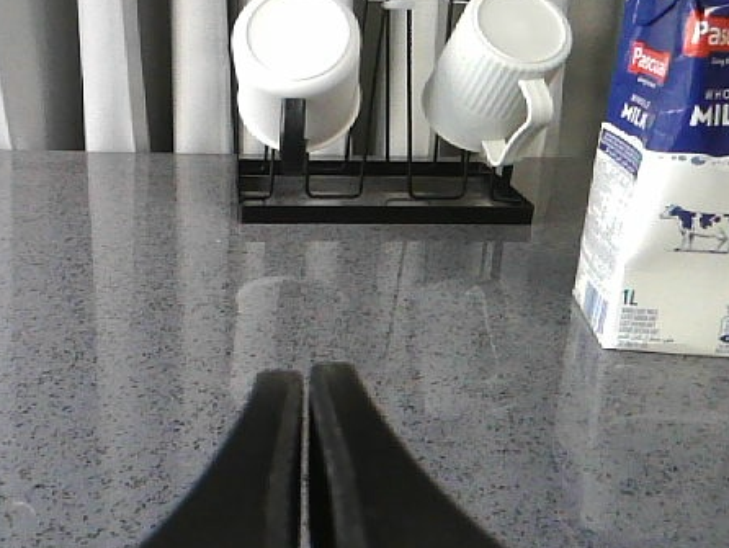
<question>camera to point <87, 269> distance pls</question>
<answer>About 19.4 inches from the camera.</answer>
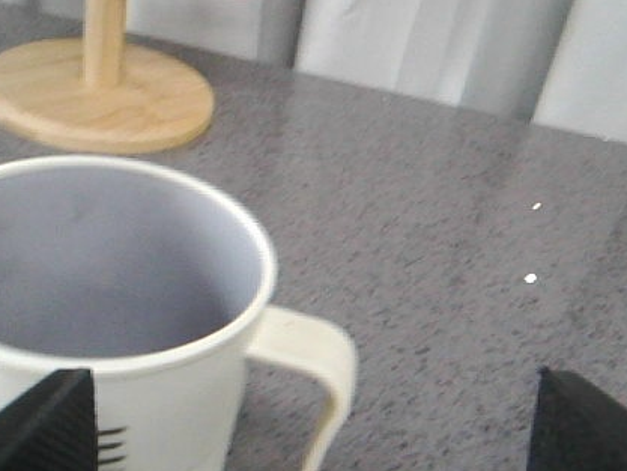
<question>camera to point <95, 178> distance pls</question>
<answer>About 8.0 inches from the camera.</answer>
